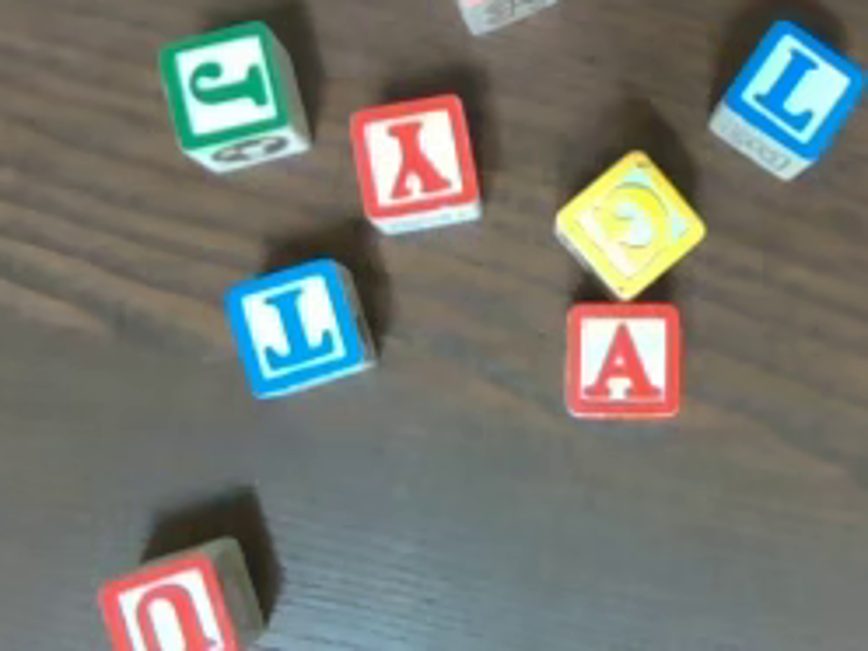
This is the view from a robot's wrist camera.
How wide is the yellow block at x=631, y=229 from the gripper's point of view, in inches? Answer: 1.2 inches.
Tell me the distance from the viewpoint to the yellow block at x=631, y=229. Give it in inches. Answer: 12.1 inches.
